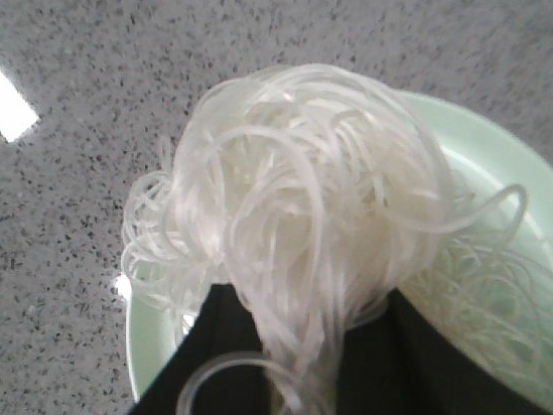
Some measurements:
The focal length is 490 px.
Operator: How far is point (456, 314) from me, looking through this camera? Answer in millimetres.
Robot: 191 mm
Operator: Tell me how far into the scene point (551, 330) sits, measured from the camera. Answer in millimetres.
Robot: 189 mm
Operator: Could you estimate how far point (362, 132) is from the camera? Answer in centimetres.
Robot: 12.5 cm
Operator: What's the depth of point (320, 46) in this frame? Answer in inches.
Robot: 9.5 in
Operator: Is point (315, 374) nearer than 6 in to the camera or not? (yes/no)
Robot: Yes
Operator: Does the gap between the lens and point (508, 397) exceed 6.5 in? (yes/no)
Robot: No
